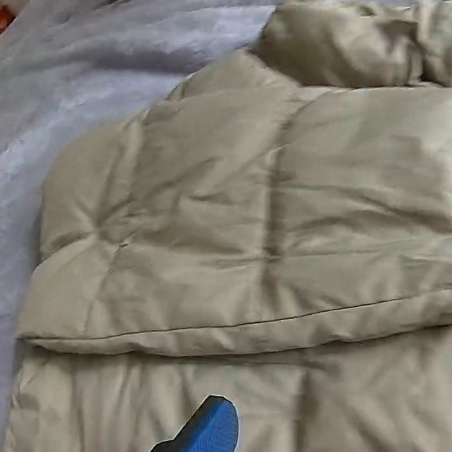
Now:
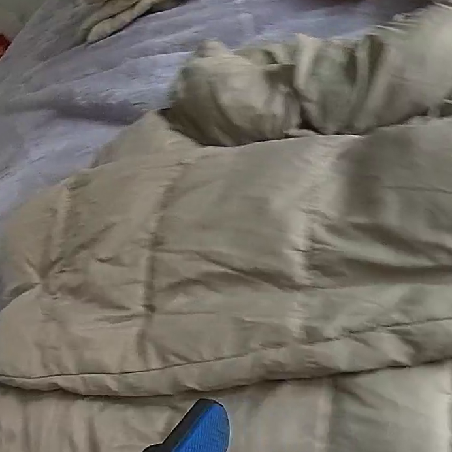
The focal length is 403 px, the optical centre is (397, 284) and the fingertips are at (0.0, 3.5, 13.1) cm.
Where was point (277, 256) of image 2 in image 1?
[436, 197]
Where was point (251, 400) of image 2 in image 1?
[418, 347]
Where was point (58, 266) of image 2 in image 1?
[125, 210]
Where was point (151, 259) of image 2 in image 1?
[274, 195]
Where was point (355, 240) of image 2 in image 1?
out of view
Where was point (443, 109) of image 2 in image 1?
out of view
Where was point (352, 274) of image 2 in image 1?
out of view
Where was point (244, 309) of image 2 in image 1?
[408, 249]
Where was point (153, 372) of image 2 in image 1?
[289, 321]
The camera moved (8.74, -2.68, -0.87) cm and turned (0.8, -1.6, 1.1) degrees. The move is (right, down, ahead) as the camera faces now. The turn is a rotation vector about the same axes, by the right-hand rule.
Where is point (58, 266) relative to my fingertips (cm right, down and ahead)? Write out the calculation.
Same point in image 1: (125, 210)
Lens distortion: too large to triangulate
Estimated depth: about 21.7 cm
Right of the camera: about -24.8 cm
Down from the camera: about -1.3 cm
Offset = (right, down, depth) - fingertips = (-24.8, -1.3, 21.7) - (0.0, 3.5, 13.1) = (-24.8, -4.8, 8.6) cm
Between the fingers? no
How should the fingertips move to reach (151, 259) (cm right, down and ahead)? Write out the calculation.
Same point in image 1: (274, 195)
Lens distortion: too large to triangulate
Estimated depth: about 20.3 cm
Right of the camera: about -14.3 cm
Down from the camera: about -1.5 cm
Offset = (right, down, depth) - fingertips = (-14.3, -1.5, 20.3) - (0.0, 3.5, 13.1) = (-14.3, -5.0, 7.2) cm
Between the fingers? no
